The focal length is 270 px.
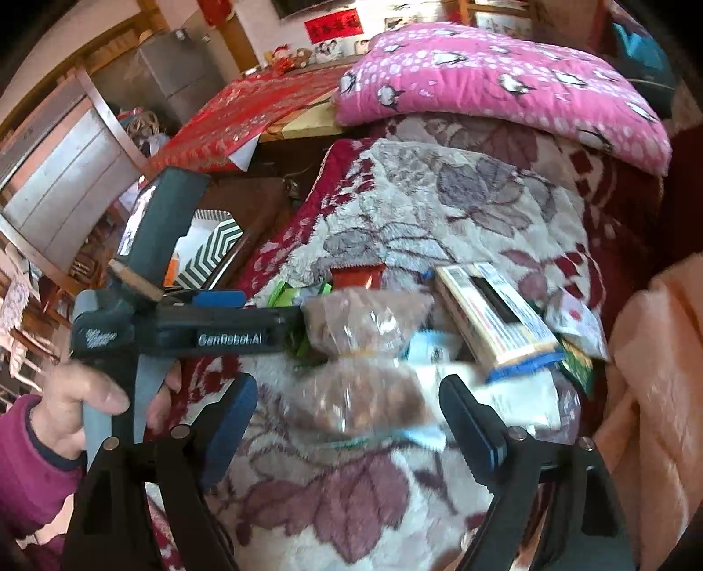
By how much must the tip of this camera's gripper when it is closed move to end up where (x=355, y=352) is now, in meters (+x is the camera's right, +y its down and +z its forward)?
(0.004, -0.009, 0.018)

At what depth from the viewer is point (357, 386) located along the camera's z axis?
0.129m

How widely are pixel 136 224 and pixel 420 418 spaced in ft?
0.597

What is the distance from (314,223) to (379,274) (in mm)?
146

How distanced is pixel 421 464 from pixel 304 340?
0.132m

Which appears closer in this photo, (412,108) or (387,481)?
(387,481)

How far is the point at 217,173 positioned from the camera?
2.645ft

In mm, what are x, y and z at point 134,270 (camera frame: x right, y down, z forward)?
(-105, -16, 102)

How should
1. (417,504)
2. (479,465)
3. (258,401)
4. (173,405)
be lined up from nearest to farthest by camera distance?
(479,465) < (417,504) < (258,401) < (173,405)

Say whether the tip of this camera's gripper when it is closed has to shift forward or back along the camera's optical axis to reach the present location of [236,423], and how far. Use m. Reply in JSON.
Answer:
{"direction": "back", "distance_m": 0.044}

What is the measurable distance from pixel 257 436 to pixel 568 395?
239 millimetres

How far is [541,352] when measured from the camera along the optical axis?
0.451 ft

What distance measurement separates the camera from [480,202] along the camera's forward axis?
0.276 meters

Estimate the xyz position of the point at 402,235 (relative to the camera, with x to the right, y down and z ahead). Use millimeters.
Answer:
(57, -70, 270)

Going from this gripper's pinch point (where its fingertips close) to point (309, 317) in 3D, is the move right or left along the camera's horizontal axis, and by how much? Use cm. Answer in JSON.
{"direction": "left", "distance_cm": 2.5}

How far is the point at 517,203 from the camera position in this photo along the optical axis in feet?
0.865

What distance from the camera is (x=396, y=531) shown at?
0.140 m

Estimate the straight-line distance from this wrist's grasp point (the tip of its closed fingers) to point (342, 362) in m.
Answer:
0.013

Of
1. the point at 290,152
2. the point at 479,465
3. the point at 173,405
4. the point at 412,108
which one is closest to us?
the point at 479,465

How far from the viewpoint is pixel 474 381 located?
0.148 metres

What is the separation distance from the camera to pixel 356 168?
357 mm

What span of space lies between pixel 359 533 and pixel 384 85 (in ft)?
1.701

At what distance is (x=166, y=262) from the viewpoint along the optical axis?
115 mm

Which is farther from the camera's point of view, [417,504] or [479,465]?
[417,504]

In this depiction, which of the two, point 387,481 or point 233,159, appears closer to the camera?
point 387,481

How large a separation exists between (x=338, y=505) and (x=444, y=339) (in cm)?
14.7

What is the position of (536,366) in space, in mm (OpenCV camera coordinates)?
(120, 40, 136)
